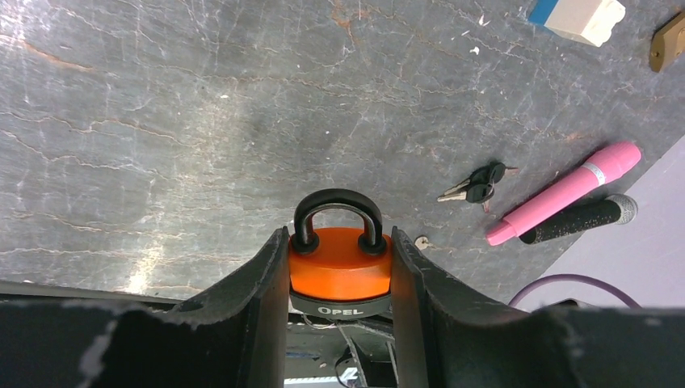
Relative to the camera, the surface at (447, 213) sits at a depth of 439 millimetres.
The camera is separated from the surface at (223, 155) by 277 millimetres.
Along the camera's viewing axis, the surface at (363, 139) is 323 millimetres out.
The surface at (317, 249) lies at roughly 145 millimetres from the camera.
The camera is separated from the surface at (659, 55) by 413 millimetres.
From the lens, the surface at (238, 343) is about 60 millimetres away.
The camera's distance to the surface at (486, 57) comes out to 326 millimetres.
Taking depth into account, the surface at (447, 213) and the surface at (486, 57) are 190 millimetres apart.
